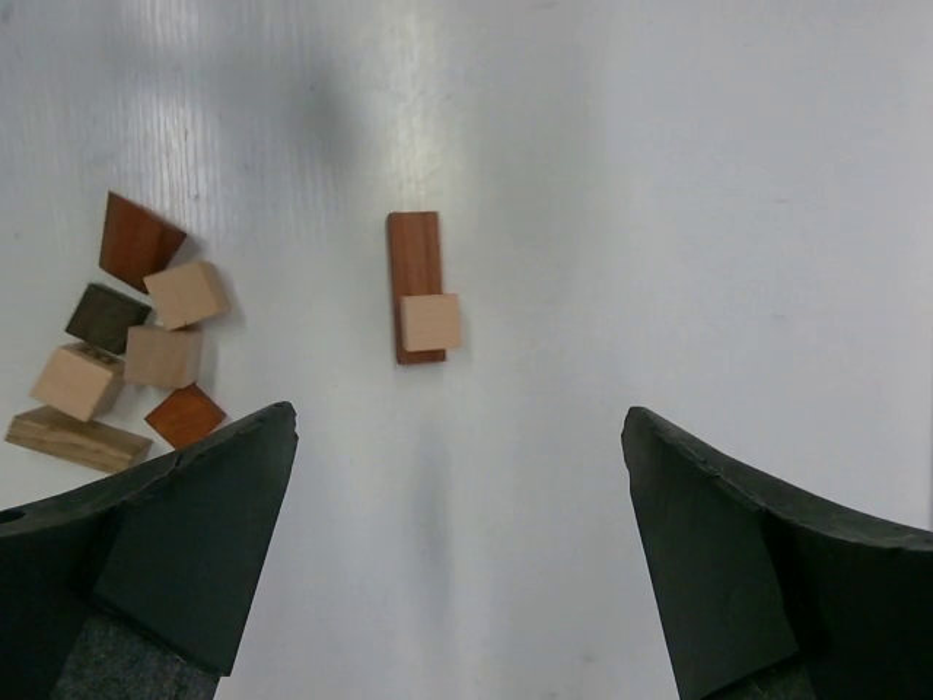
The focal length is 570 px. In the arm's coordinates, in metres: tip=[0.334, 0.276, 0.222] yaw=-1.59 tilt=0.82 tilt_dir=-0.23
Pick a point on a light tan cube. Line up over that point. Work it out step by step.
Light tan cube: pixel (429, 314)
Where the gripper would land: (401, 352)
Error right in the image: about 0.013 m
Error up in the image: about 0.023 m
Image right, in the arm's axes = (cos(yaw), sin(yaw)) = (cos(-1.59), sin(-1.59)) = (-0.019, -1.000)
Image up, in the arm's axes = (-sin(yaw), cos(yaw)) = (1.000, -0.019)
Move = error right * image right + error up * image up = 0.013 * (-0.019, -1.000) + 0.023 * (1.000, -0.019) = (0.023, -0.013) m
New position = tip + move = (0.334, 0.276) + (0.023, -0.013) = (0.357, 0.263) m
Distance to move = sqrt(0.023^2 + (-0.013)^2) = 0.026 m
Already lined up (within 0.02 m)? 0.026 >= 0.02, so no
